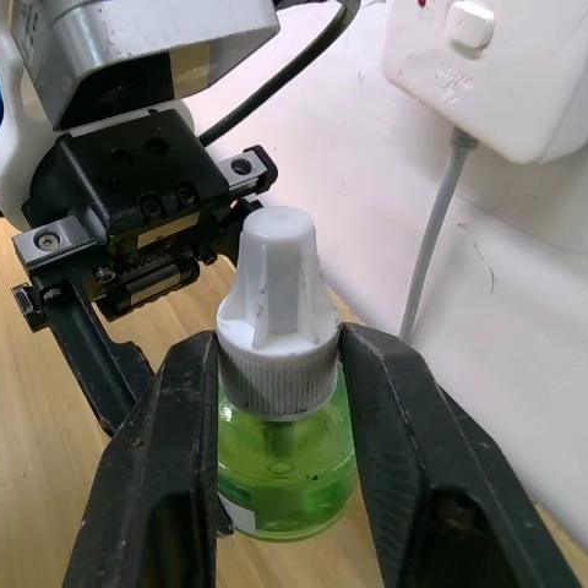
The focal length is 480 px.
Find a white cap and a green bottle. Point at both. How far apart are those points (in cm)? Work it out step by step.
White cap: pixel (278, 324), depth ~ 9.0 cm
Green bottle: pixel (286, 458), depth ~ 9.9 cm
Gap across the image ~ 2.9 cm
Depth gap = 9.9 - 9.0 = 0.9 cm
Distance = sqrt(gap across the image**2 + depth gap**2) = sqrt(2.9**2 + 0.9**2) = 3.0 cm
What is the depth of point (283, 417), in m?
0.096
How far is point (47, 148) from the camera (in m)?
0.128
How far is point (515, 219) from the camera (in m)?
0.201
